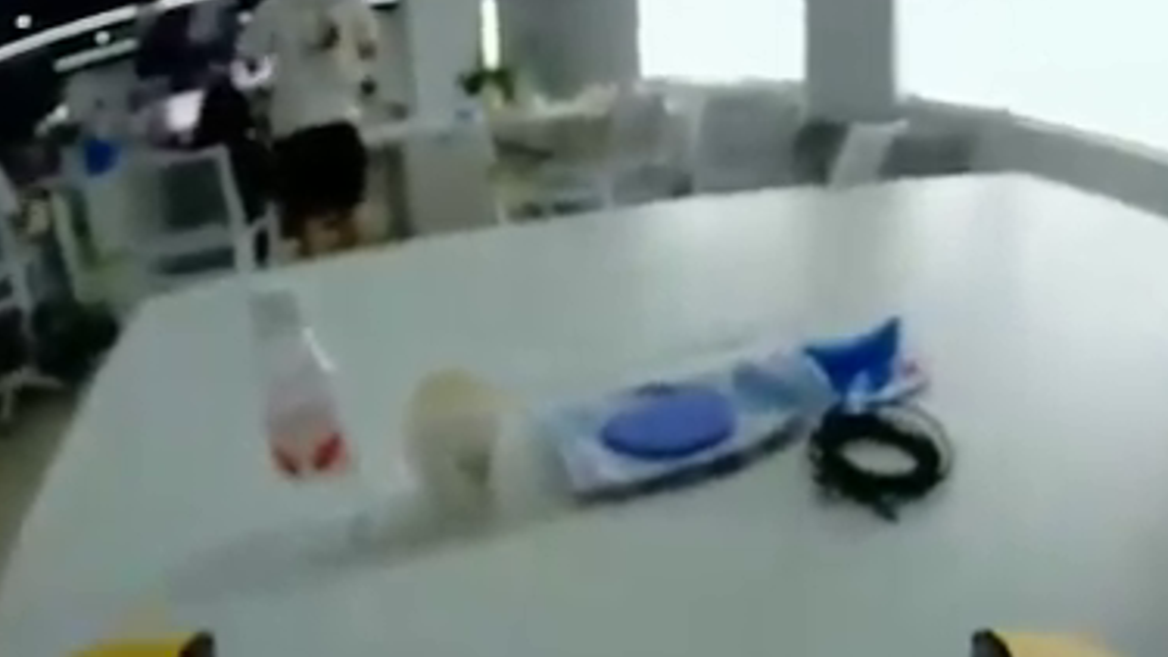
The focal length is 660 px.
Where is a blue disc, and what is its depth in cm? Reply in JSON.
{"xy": [658, 421], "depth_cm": 51.6}
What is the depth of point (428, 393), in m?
0.434
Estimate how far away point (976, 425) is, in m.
0.493
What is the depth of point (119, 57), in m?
4.346
